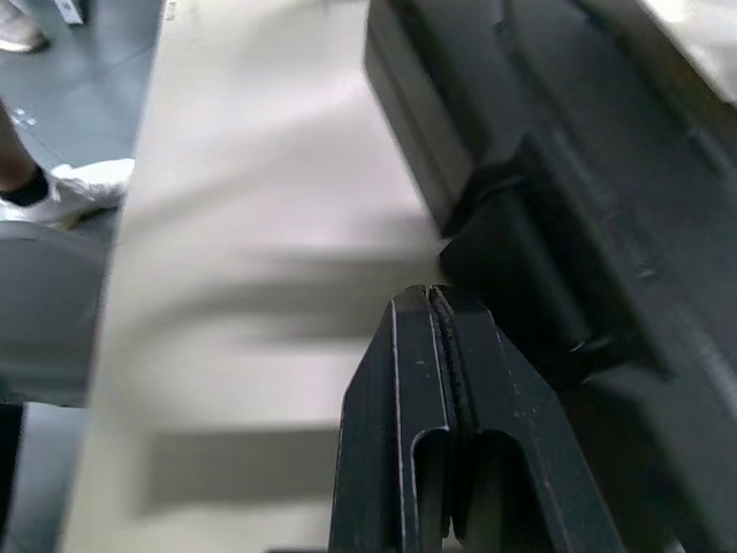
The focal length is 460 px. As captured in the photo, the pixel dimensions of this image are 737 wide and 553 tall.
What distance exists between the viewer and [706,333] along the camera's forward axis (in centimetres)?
7.0

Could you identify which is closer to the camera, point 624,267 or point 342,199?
point 624,267

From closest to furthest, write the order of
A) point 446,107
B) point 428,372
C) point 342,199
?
point 428,372 < point 446,107 < point 342,199

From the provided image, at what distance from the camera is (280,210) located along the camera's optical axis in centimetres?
12.5

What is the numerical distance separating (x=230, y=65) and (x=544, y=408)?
143 mm

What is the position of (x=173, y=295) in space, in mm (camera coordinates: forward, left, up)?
(111, 46, -5)

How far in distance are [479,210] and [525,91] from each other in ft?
0.084

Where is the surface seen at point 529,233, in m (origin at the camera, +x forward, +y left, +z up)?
(0.081, -0.030, 0.008)

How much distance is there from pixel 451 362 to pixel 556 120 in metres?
0.053

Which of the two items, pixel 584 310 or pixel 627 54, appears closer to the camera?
pixel 584 310

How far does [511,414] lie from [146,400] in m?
0.079

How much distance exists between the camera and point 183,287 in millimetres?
112

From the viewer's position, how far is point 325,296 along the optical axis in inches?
4.51

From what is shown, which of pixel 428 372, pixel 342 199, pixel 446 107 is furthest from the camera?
pixel 342 199

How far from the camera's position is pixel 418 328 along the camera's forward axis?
7.5 centimetres

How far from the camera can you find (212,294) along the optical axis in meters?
0.112

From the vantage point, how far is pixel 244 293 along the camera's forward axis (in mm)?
113

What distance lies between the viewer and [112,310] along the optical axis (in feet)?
0.355

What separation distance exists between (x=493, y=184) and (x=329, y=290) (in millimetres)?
48

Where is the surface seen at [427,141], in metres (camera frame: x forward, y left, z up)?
(0.106, -0.015, 0.031)

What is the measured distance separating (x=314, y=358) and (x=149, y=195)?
0.065 meters

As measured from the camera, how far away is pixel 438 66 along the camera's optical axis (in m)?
0.098

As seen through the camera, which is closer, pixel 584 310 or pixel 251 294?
pixel 584 310
